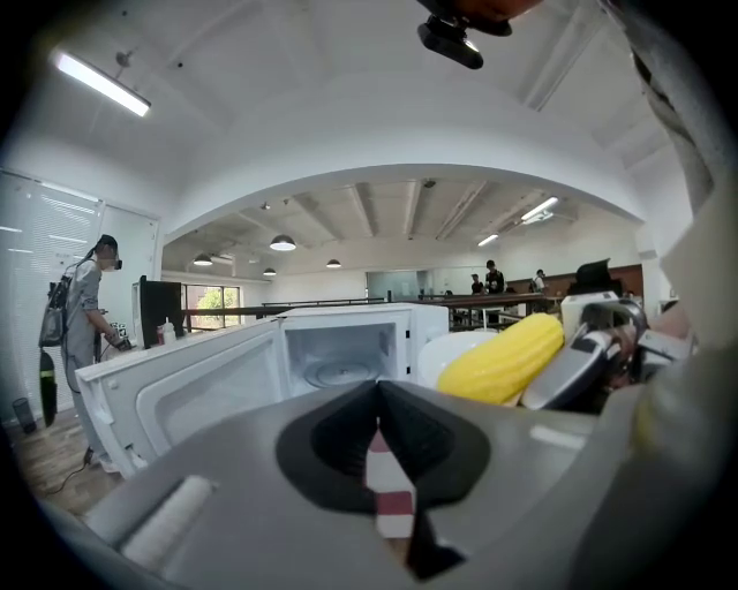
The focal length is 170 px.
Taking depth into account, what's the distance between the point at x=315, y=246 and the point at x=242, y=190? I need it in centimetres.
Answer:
313.1 centimetres.
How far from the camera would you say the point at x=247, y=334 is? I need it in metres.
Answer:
0.246 metres.
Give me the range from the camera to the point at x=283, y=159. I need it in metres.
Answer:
1.353 metres.
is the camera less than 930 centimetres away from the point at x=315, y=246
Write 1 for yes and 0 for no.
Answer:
1
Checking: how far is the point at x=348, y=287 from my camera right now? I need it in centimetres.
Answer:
448.7 centimetres.
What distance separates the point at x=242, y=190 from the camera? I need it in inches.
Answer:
55.7 inches.
